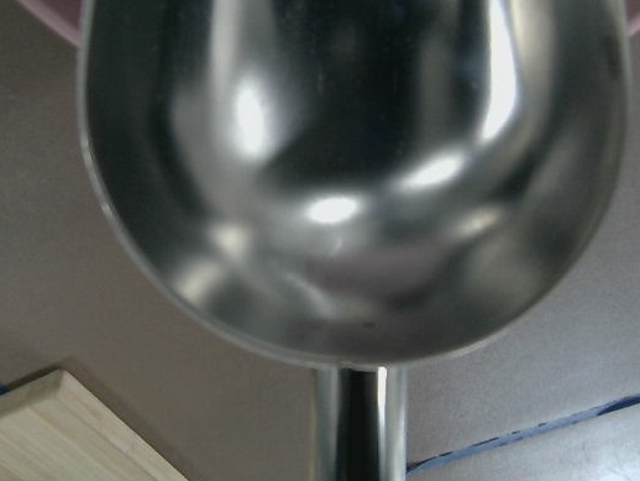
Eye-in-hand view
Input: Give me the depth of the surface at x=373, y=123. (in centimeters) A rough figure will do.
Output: approx. 15 cm
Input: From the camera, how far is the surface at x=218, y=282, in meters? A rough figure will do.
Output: approx. 0.13 m
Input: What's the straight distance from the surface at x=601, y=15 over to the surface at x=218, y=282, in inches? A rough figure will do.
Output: approx. 4 in
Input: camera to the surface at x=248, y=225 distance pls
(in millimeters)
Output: approx. 143 mm
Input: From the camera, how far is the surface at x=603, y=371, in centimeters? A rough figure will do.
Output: approx. 37 cm
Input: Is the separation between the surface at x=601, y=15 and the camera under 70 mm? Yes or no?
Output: no
